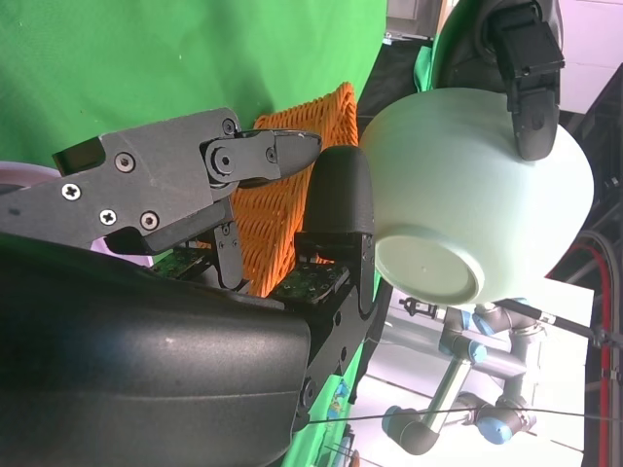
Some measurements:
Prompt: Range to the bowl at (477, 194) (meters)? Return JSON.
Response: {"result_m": 0.279}

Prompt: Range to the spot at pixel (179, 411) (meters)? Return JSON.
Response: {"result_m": 0.069}

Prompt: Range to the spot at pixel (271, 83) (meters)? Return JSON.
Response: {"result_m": 0.378}

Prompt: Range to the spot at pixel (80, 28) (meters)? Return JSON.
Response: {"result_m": 0.176}

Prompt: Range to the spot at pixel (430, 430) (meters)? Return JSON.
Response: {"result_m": 1.220}

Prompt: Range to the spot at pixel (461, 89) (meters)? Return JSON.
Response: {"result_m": 0.294}

